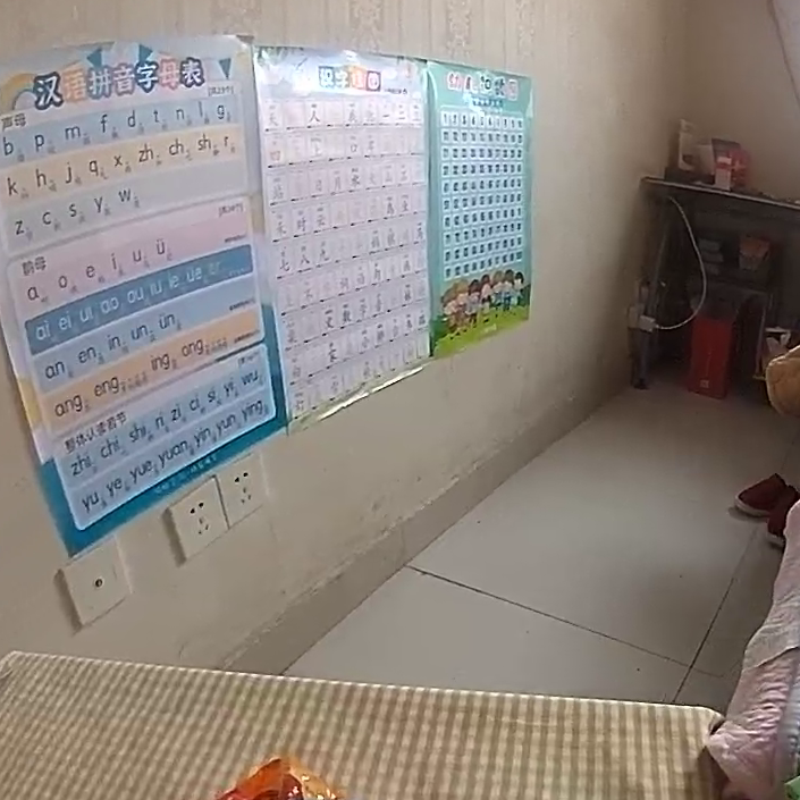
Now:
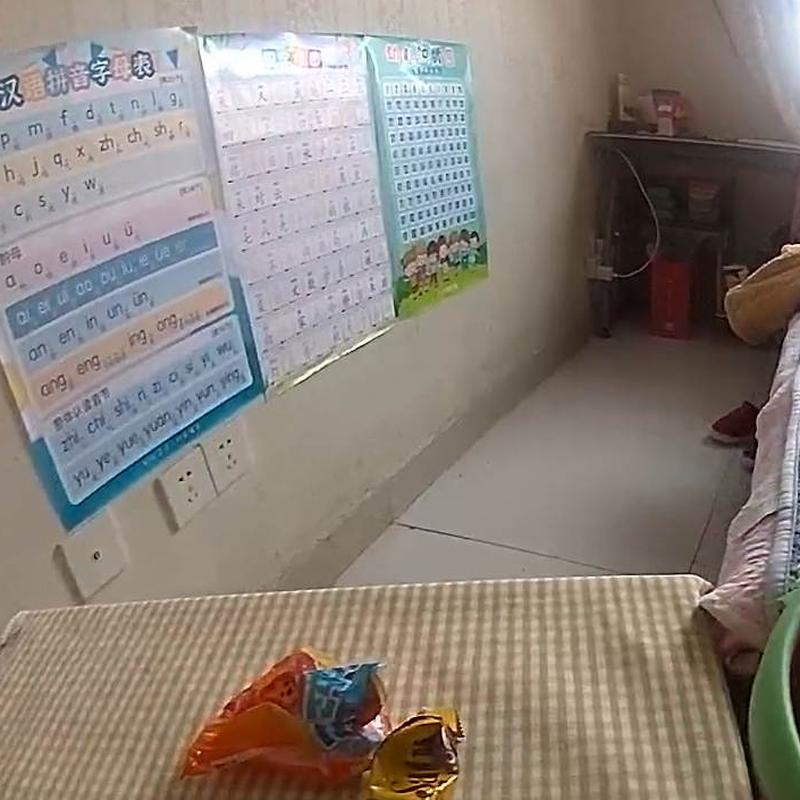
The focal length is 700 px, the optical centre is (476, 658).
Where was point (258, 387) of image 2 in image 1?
[280, 420]
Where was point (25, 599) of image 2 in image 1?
[21, 630]
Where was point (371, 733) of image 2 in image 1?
out of view
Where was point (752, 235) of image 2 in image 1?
[799, 299]
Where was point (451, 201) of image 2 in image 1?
[498, 239]
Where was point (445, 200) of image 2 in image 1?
[492, 238]
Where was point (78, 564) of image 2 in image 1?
[79, 590]
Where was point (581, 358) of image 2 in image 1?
[614, 407]
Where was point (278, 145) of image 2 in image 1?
[326, 169]
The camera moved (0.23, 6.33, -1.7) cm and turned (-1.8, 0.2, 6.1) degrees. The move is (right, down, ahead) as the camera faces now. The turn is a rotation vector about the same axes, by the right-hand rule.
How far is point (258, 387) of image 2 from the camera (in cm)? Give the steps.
Same point in image 1: (280, 420)
Lens distortion: too large to triangulate
Depth ≈ 97.3 cm
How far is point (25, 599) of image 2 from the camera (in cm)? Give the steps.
Same point in image 1: (21, 630)
Lens distortion: too large to triangulate
Depth ≈ 71.1 cm
